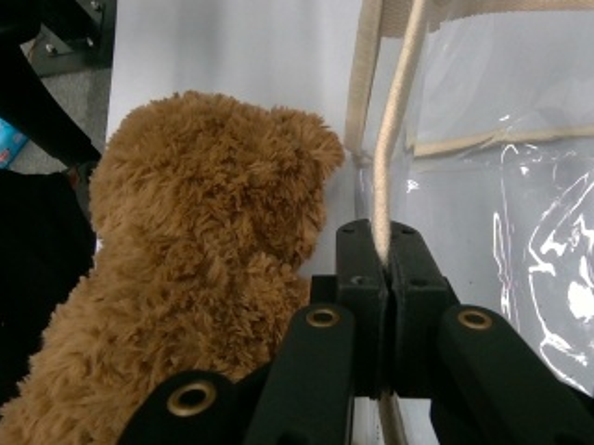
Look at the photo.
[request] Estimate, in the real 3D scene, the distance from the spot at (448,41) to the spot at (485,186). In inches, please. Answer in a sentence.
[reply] That's roughly 5.0 inches.
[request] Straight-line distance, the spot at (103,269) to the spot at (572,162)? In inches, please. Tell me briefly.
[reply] Straight line: 11.8 inches.
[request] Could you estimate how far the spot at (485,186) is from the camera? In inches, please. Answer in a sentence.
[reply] It's 10.9 inches away.
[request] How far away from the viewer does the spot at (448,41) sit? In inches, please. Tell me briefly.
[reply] Somewhere near 12.4 inches.
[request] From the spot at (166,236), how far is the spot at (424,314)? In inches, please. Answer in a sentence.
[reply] They're about 5.7 inches apart.
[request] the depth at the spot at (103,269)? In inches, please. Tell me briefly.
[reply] 7.7 inches or so.
